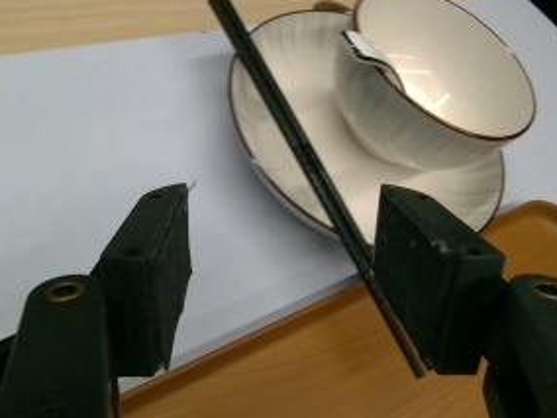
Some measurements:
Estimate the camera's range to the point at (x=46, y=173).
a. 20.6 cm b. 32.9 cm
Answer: a. 20.6 cm
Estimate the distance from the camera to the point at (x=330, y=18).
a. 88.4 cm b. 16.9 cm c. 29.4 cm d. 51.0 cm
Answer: c. 29.4 cm
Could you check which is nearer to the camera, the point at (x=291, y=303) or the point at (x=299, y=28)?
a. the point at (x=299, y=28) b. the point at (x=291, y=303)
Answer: b. the point at (x=291, y=303)
